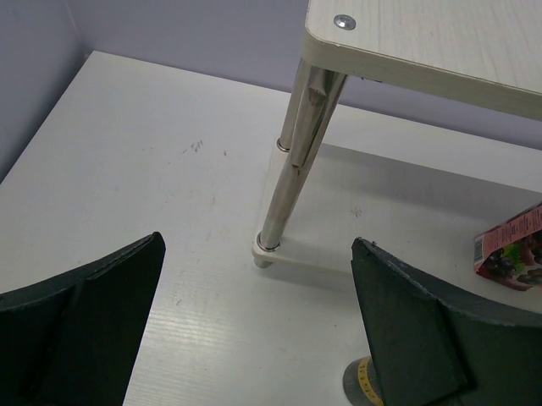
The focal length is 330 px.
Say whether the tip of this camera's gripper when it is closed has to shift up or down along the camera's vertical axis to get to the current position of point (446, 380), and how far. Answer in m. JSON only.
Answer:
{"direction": "down", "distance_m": 0.019}

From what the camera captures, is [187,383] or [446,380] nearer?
[446,380]

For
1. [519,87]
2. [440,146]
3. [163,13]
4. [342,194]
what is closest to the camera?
[519,87]

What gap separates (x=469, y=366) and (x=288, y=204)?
0.253 metres

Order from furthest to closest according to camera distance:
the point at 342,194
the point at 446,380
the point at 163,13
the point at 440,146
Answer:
the point at 440,146 > the point at 163,13 > the point at 342,194 > the point at 446,380

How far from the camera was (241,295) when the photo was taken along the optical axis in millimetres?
437

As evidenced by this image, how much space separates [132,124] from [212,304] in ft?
1.079

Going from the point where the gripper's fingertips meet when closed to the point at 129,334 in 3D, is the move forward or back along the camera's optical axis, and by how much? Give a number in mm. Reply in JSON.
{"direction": "back", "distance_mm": 33}

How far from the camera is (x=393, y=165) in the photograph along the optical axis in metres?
0.500

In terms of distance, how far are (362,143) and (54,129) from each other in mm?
518

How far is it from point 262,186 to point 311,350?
247 millimetres

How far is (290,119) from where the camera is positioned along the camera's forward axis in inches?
17.12

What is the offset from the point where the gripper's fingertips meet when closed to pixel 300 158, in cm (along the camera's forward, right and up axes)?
(10.1, 2.9, 5.3)

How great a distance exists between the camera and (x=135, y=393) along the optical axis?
0.368 metres

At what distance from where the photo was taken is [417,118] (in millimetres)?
648

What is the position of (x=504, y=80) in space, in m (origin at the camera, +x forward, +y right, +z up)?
(0.165, 0.118, 0.063)

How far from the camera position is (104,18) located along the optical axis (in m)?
0.569

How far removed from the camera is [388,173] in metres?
0.491

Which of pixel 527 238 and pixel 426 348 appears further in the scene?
pixel 527 238

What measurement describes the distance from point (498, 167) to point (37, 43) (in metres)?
0.818

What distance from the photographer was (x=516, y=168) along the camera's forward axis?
0.621 metres

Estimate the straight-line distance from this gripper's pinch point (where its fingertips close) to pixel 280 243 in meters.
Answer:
0.265

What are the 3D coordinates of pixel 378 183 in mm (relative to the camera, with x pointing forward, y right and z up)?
(479, 158, 31)

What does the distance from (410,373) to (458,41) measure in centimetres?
17.4

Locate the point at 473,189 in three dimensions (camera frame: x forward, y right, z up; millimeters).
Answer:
(499, 310, 23)

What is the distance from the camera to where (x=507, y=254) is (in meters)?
0.384
